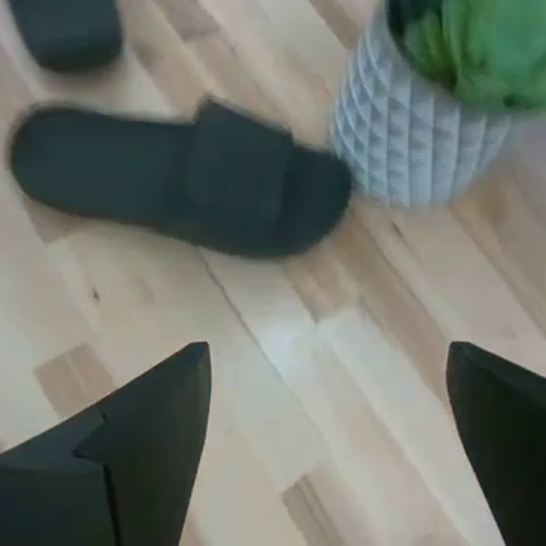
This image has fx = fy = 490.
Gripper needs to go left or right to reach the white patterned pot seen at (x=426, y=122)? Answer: right
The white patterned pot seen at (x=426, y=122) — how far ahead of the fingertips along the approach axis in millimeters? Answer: 223
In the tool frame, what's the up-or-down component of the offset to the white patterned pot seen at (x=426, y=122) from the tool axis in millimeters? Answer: up: 38
